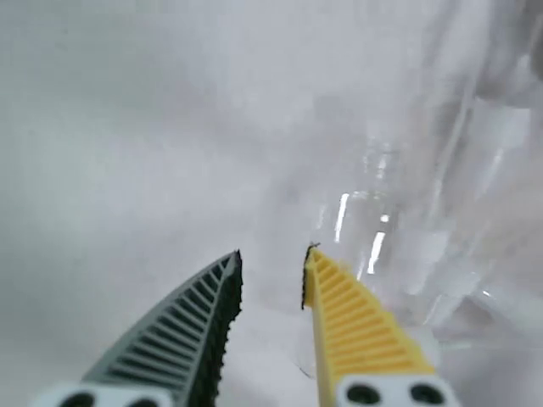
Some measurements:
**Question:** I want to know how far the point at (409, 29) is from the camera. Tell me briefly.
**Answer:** Estimated at 5.9 inches.

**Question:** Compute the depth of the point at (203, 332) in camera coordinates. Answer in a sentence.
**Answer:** It's about 3.7 inches away.

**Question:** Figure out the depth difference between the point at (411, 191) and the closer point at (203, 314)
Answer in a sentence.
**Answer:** The point at (411, 191) is farther by 3.0 inches.

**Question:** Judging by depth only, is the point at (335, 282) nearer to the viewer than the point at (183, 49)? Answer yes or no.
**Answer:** yes

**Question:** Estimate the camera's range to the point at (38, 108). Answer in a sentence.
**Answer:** The point at (38, 108) sits about 6.4 inches away.

